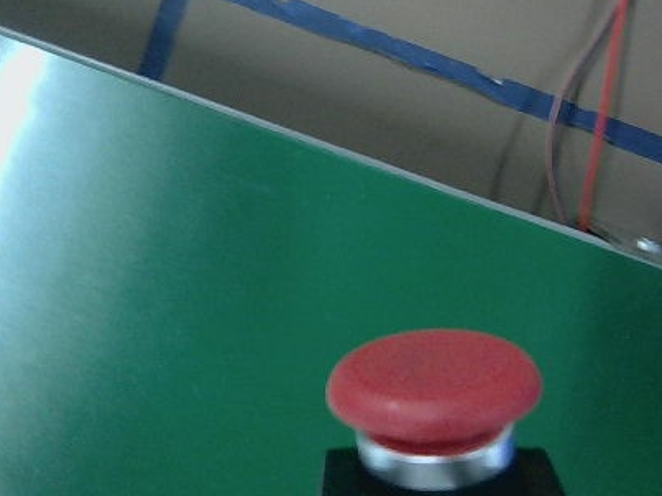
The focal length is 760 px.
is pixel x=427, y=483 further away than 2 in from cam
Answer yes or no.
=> Yes.
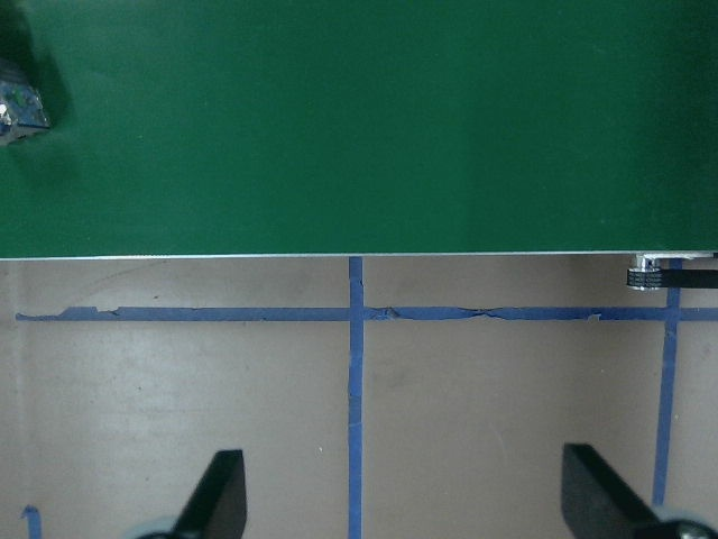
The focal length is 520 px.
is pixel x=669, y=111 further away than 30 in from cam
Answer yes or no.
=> No.
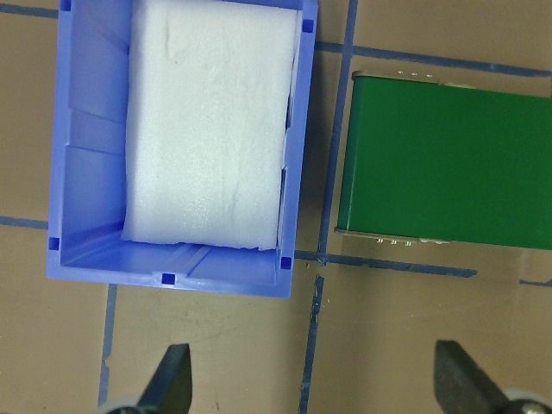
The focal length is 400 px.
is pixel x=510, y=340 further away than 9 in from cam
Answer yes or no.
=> Yes.
